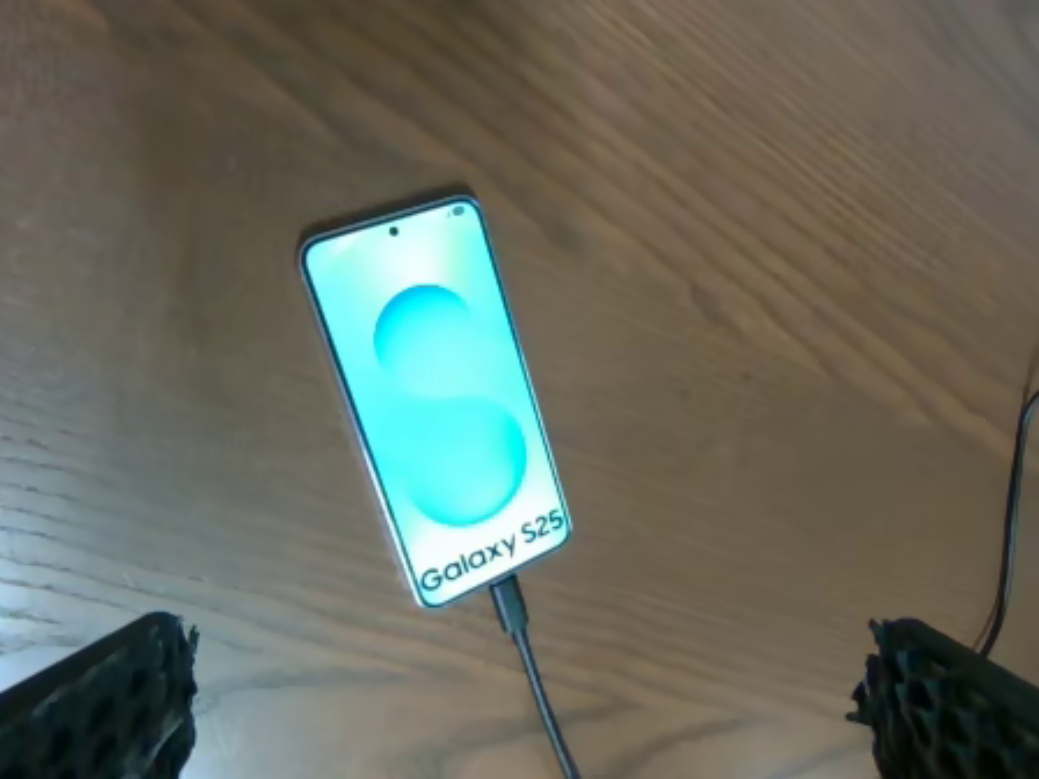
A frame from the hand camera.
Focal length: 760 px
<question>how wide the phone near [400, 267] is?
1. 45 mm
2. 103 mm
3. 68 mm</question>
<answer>3</answer>
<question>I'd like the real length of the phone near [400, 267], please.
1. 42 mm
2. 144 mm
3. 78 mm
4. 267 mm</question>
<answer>2</answer>
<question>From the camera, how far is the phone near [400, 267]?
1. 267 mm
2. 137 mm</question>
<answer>1</answer>
